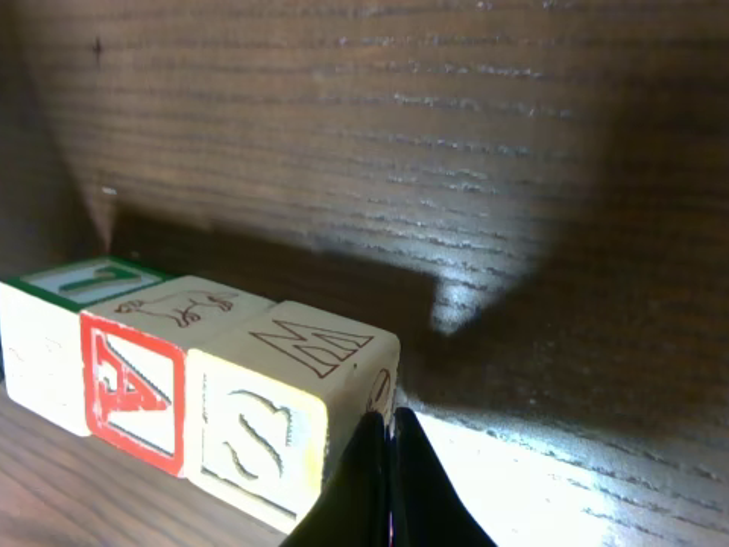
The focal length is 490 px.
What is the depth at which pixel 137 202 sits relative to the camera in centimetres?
12.9

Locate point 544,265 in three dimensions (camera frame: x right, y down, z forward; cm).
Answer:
(3.2, -0.1, 8.7)

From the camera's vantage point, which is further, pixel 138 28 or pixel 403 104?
pixel 138 28

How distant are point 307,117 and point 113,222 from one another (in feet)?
0.224

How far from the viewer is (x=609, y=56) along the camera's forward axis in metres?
0.076

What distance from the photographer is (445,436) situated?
10.4cm

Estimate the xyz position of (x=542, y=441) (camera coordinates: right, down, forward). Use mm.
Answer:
(35, 33, 95)

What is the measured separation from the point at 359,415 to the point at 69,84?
115 mm

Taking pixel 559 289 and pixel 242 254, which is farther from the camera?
pixel 242 254

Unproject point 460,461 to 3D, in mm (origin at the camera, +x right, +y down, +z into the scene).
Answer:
(21, 40, 104)

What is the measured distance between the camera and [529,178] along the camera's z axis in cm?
8.5

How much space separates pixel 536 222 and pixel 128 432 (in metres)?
0.091

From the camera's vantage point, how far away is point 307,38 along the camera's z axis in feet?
0.321

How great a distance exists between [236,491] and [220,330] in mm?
30

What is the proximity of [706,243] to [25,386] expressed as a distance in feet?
0.465

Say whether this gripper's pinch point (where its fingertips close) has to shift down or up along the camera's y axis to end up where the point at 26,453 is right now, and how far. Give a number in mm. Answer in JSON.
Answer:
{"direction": "down", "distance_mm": 33}

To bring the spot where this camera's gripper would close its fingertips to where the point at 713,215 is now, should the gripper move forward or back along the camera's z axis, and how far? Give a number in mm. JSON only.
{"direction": "back", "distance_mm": 21}

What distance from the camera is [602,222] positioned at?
0.081 metres

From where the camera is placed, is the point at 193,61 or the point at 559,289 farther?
the point at 193,61

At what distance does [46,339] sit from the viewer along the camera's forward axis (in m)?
0.108

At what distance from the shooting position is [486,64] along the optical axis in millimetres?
84

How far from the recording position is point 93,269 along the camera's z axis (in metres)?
0.124

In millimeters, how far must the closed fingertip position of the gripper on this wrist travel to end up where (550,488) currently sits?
35

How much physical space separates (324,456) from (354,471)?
1.4 centimetres

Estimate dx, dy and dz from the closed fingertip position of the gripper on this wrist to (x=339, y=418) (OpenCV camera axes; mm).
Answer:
(-7, -10, -11)
